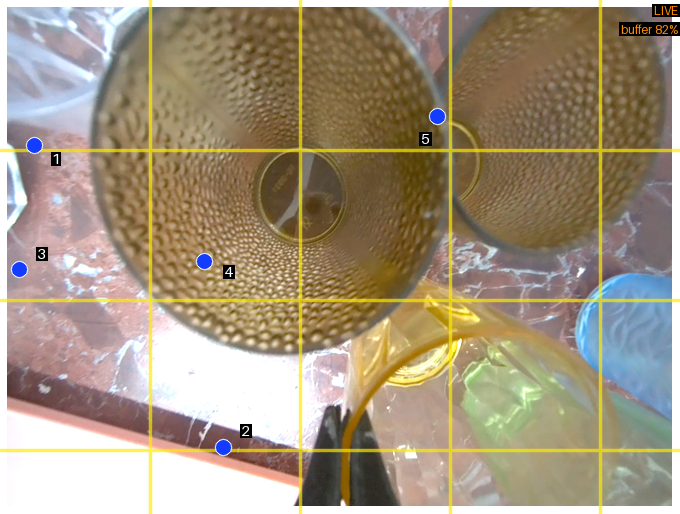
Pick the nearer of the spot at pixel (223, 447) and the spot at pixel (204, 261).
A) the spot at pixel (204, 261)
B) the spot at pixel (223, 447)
A

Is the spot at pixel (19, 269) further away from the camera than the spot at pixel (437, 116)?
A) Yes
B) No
A

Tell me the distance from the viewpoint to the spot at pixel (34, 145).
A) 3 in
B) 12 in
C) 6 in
C

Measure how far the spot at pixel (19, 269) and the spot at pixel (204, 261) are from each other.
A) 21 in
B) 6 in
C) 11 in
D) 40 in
B

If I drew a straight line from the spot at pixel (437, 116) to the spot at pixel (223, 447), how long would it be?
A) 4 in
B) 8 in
B

